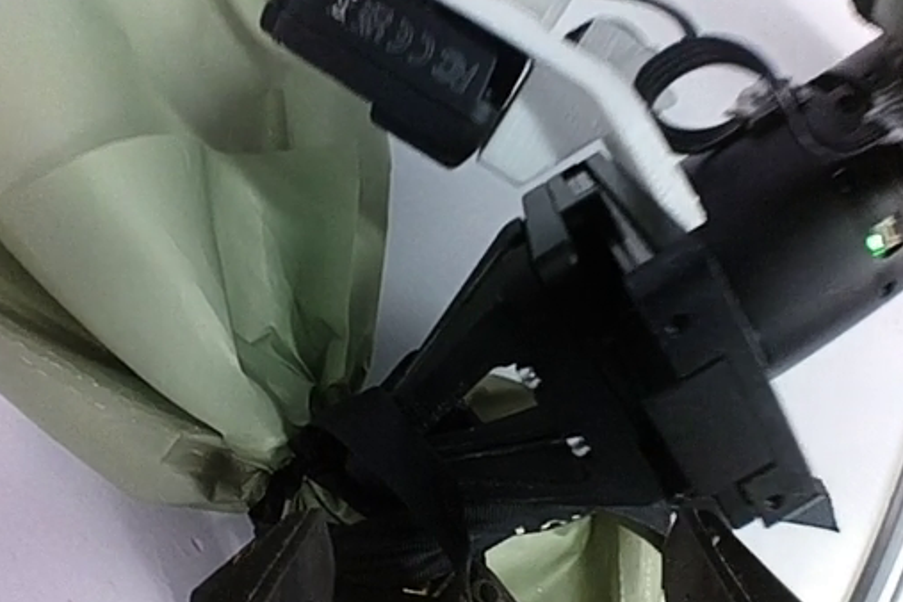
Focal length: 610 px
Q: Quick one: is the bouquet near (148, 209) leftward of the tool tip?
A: Yes
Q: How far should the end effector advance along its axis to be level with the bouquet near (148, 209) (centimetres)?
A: 6.8 centimetres
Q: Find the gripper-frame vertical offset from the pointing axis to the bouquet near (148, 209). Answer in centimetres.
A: Up: 3.2 centimetres
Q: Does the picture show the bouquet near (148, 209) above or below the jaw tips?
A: Above
